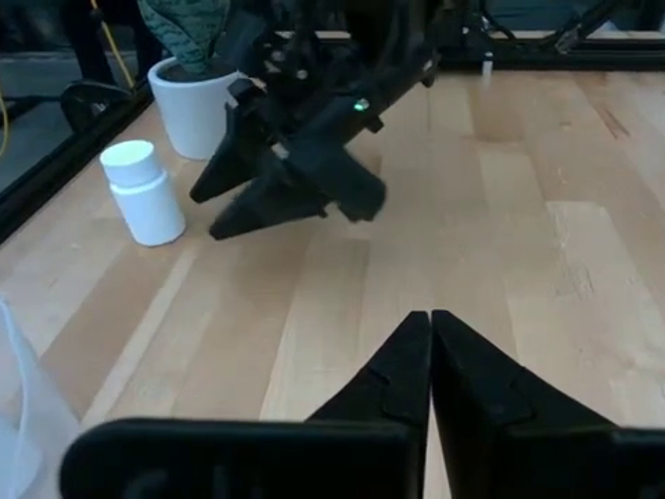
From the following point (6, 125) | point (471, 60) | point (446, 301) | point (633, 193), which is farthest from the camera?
point (6, 125)

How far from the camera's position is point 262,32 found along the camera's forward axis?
268 mm

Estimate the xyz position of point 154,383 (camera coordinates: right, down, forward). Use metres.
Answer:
(-0.098, 0.074, 0.258)

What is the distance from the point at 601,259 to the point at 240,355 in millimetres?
253

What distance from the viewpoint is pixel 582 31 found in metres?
0.538

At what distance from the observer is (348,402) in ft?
0.204

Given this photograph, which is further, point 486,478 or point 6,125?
point 6,125

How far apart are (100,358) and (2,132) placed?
2741 millimetres

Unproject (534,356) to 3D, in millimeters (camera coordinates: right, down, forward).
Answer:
(115, 62, 246)

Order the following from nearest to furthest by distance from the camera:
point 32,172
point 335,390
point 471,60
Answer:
point 335,390, point 32,172, point 471,60

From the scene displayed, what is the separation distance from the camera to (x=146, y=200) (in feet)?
1.075

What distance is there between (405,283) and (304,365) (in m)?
0.089

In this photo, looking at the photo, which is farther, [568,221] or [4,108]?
[4,108]

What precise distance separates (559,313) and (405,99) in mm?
348

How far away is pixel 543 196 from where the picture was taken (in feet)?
1.191

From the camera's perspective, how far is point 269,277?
0.316m

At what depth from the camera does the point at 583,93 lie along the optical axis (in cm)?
51.5

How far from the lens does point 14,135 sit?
2399 mm

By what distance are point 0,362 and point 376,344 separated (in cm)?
22.0

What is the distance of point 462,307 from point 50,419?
23.2cm

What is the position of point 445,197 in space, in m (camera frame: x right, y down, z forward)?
(0.096, -0.044, 0.372)

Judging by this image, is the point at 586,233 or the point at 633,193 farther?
the point at 633,193

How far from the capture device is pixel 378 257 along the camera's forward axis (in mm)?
323
